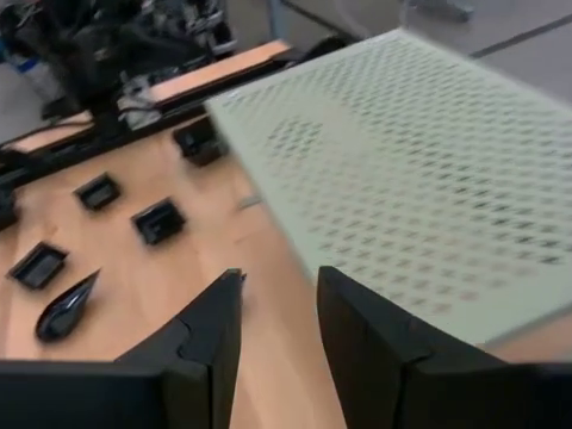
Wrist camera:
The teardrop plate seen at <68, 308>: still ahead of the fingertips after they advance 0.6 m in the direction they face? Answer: No.
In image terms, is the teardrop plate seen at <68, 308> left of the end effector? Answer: Yes.
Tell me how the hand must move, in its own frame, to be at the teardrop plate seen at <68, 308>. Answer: Left by 0.199 m, down by 0.188 m and forward by 0.263 m.
